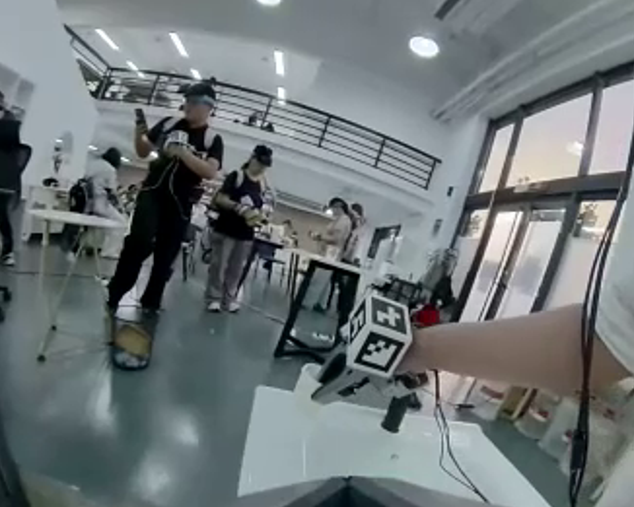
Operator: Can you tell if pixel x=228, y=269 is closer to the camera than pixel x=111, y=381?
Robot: No
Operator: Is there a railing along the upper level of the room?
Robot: Yes, a dark railing runs along the upper level.
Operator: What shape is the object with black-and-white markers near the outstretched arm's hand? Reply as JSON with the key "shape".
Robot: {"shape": "cube"}
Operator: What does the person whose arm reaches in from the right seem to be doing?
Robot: They seem to be using a hand-held gripper device to handle a white object on a white surface.
